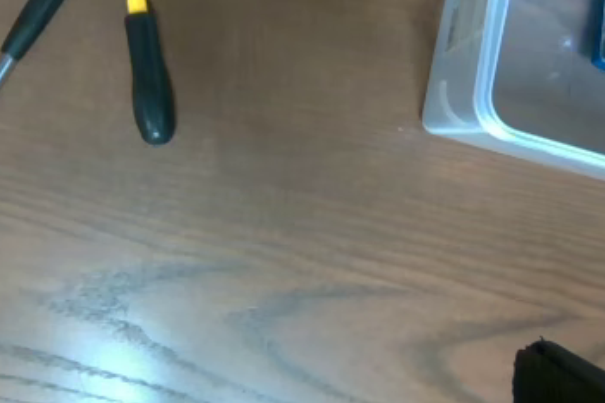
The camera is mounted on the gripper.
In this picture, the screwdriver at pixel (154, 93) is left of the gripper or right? Left.
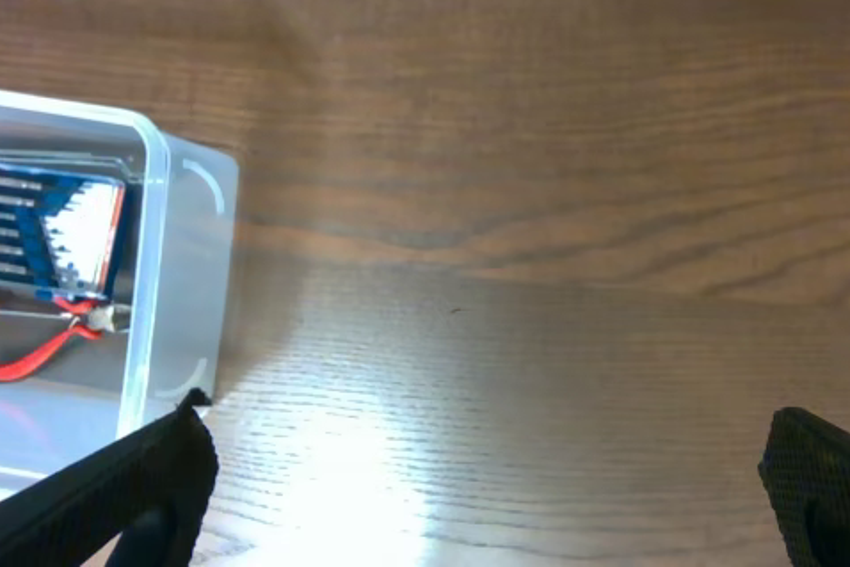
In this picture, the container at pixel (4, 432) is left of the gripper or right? Left.
